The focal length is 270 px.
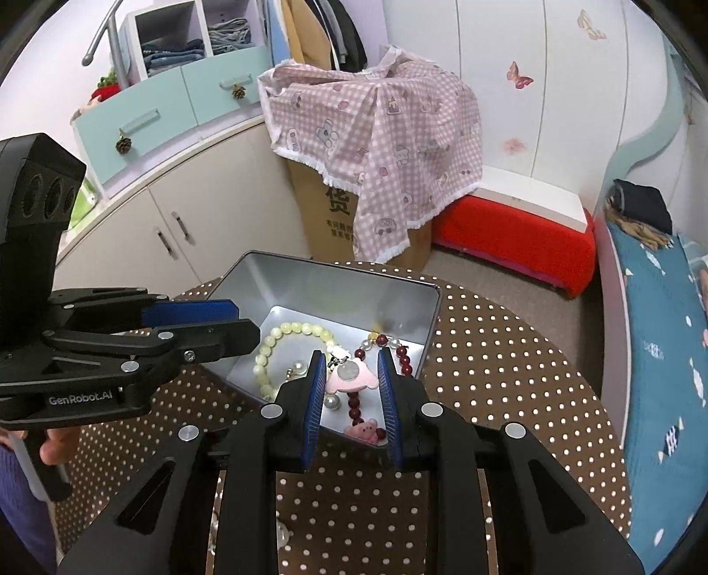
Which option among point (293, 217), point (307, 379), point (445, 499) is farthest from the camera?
point (293, 217)

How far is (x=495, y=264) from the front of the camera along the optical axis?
120.3 cm

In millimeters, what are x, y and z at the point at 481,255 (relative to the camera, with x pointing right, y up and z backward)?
(609, 183, -1147)

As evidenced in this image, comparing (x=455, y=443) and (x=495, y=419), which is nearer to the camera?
(x=455, y=443)

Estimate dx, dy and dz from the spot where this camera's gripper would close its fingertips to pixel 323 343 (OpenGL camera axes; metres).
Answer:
(-0.021, -0.001, -0.080)

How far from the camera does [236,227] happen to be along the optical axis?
2.878 ft

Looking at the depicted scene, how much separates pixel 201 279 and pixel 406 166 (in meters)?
0.736

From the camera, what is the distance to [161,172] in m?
0.578

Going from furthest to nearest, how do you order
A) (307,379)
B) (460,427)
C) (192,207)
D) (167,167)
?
(192,207), (167,167), (307,379), (460,427)

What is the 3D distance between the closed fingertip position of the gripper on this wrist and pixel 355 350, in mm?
73

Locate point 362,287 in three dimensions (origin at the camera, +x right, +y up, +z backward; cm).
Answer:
(0.9, 0.5, -17.3)

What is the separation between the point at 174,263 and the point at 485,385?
2.780 feet

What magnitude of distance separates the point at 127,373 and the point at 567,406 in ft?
0.813

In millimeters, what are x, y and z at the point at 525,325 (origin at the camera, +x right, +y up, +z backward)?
(147, -25, -193)

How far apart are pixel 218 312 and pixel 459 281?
117.8cm

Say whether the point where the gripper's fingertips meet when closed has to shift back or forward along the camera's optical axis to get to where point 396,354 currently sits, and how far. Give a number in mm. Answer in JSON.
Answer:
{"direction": "forward", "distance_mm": 64}

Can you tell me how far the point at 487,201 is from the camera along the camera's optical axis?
971mm

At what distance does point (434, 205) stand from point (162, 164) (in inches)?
36.23

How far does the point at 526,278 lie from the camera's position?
1.112 meters

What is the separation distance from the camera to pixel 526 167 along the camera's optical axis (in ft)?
3.323

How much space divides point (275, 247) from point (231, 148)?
448 millimetres

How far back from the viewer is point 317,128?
0.702 m

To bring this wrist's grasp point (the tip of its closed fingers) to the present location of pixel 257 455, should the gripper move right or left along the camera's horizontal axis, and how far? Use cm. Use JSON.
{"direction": "left", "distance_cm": 2.5}

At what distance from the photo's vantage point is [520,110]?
83.7 centimetres

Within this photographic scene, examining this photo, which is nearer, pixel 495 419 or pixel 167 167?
pixel 495 419

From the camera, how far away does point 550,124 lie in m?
0.788

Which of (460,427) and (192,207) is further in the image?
(192,207)
